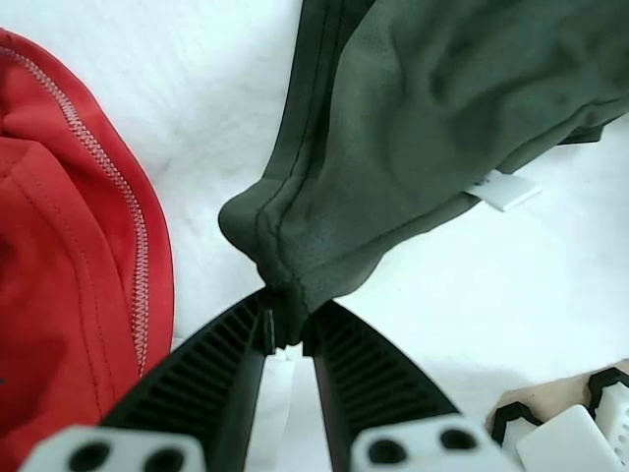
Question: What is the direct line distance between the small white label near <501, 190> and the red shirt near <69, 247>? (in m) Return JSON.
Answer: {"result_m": 0.175}

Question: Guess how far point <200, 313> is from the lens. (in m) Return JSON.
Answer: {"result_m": 0.251}

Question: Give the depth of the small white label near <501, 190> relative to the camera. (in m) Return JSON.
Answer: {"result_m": 0.165}

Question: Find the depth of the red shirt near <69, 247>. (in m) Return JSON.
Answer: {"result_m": 0.188}

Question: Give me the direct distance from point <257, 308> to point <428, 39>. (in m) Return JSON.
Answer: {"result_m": 0.135}

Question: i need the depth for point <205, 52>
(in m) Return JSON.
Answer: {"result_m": 0.204}

